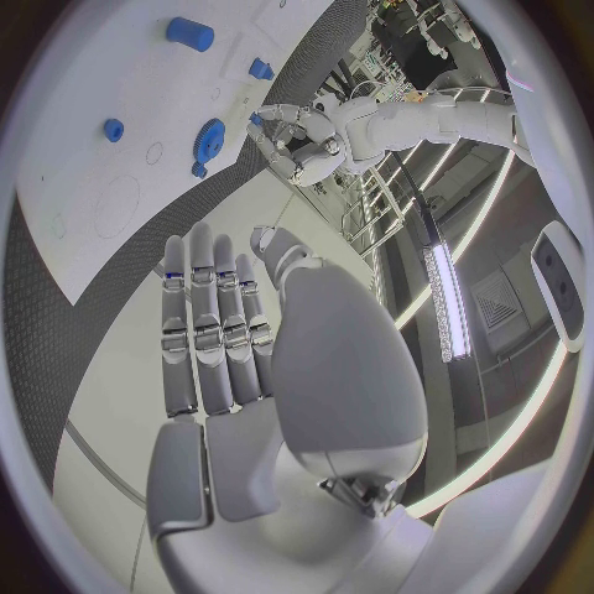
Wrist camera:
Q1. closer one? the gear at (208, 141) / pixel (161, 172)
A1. Pixel (161, 172).

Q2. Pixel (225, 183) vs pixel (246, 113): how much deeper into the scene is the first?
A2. Approximately 6.2 inches.

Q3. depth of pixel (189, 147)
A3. Approximately 6.8 inches.

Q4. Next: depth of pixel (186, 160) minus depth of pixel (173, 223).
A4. Approximately -3.0 inches.

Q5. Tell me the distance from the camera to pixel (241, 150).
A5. Approximately 13.0 inches.

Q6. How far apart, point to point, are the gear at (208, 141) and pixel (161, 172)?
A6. Approximately 3.0 inches.

